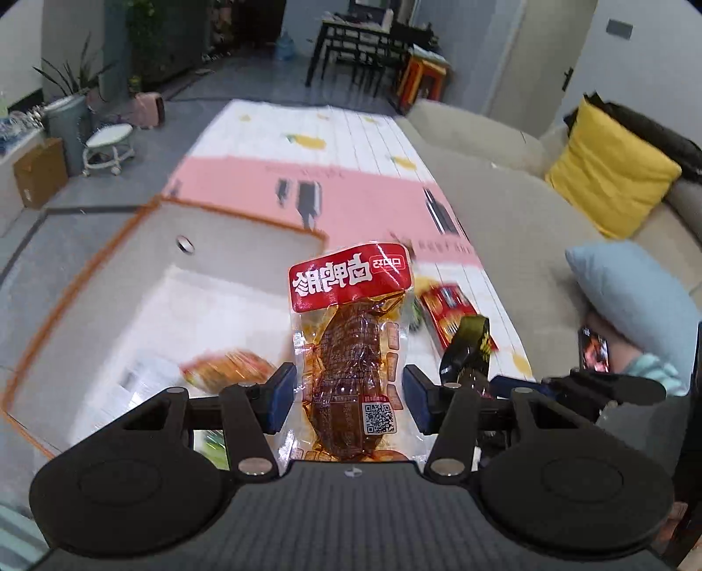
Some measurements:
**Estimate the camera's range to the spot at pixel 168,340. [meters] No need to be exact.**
0.34 m.

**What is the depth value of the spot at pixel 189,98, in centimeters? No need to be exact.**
The depth is 209 cm.

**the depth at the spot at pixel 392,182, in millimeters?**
Maybe 704 mm.

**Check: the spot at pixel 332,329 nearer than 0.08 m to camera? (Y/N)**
N.

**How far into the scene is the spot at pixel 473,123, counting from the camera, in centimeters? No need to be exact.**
Depth: 107 cm.

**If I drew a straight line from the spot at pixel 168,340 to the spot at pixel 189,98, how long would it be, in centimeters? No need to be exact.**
Straight line: 267 cm.

